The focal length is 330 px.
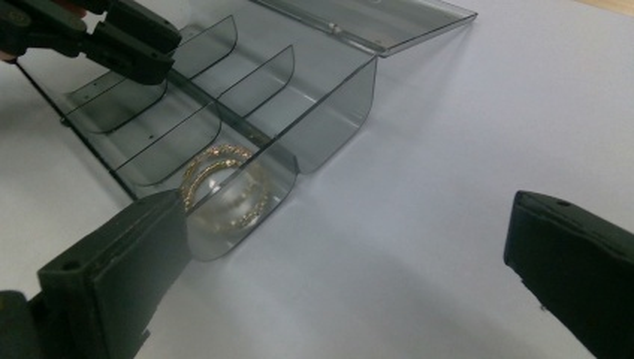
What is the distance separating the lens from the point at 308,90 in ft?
0.67

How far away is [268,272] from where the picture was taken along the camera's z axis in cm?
14.5

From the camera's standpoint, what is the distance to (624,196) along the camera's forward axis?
15.0cm

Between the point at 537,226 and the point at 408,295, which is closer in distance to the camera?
the point at 537,226

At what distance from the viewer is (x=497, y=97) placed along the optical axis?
19.0 centimetres

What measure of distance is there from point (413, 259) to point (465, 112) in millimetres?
96

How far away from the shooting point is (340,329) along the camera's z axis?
130mm

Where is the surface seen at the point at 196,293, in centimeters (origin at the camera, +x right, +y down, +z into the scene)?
(-5.2, 5.0, 14.2)

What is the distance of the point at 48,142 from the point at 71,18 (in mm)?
87

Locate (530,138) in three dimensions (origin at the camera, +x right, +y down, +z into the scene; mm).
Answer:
(115, -22, 173)

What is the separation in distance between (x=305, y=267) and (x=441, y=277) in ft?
0.19

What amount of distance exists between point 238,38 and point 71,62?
130mm

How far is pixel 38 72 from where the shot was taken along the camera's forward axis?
0.24 metres

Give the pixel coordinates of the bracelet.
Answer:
(226, 183)

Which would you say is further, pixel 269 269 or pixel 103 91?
pixel 103 91

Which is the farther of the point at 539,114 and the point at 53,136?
the point at 53,136

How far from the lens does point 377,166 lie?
17.0 centimetres

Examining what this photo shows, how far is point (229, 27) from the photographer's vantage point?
249 mm
